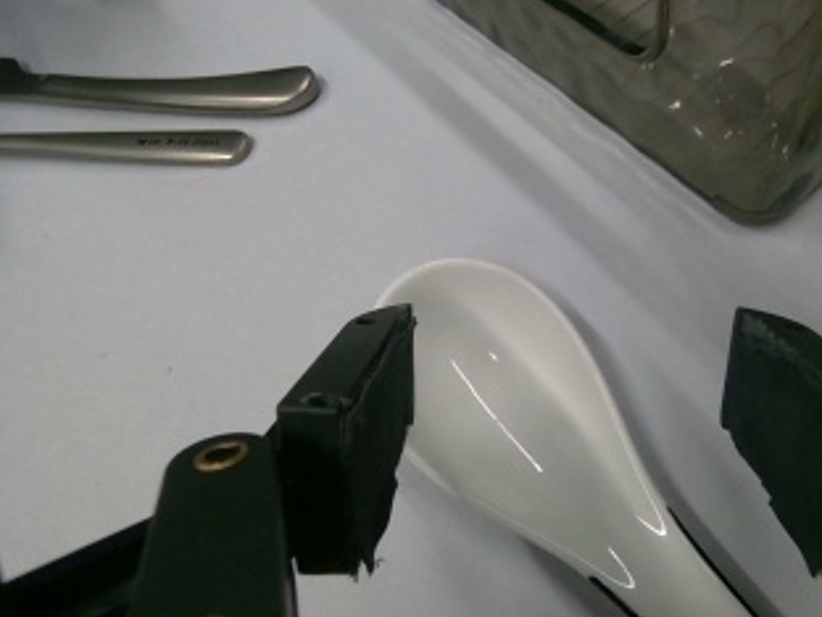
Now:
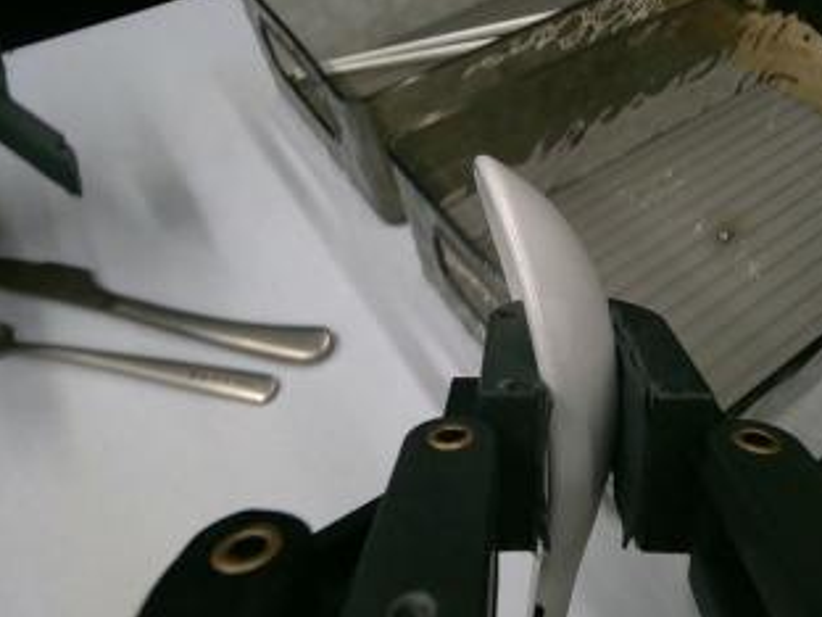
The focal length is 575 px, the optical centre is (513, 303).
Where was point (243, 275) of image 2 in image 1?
[201, 35]
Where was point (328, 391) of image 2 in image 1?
[315, 139]
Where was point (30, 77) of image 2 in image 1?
out of view
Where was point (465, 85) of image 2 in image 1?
out of view
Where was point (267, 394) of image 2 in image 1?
[237, 152]
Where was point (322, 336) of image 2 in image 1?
[300, 77]
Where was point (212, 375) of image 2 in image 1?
[165, 141]
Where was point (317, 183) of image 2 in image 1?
out of view
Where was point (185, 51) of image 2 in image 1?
out of view
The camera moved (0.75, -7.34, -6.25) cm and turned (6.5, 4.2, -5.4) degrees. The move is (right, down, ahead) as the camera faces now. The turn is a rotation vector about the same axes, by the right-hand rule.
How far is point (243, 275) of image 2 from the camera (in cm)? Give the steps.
Same point in image 1: (201, 35)
Lens distortion: small
Corrected for the turn = (201, 35) rotated by (-6.5, -4.2, 5.4) degrees = (185, 72)
Disparity in y = 72 − 275 = -203 px
Pixels from centre = 72 − 303 = -231 px
Depth = (focal length × move down − pixels from centre × move ahead) ÷ disparity = (575 × (-7.34) − (-231) × (-6.25)) ÷ (-203) = (-4220.5 − 1443.75) ÷ (-203) = -5664.25 ÷ (-203) = 27.9 cm
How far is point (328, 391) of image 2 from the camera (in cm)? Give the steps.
Same point in image 1: (315, 139)
Lens distortion: small
Corrected for the turn = (315, 139) rotated by (-6.5, -4.2, 5.4) degrees = (286, 184)
Disparity in y = 184 − 391 = -207 px
Pixels from centre = 184 − 303 = -119 px
Depth = (focal length × move down − pixels from centre × move ahead) ÷ disparity = (575 × (-7.34) − (-119) × (-6.25)) ÷ (-207) = (-4220.5 − 743.75) ÷ (-207) = -4964.25 ÷ (-207) = 24.0 cm
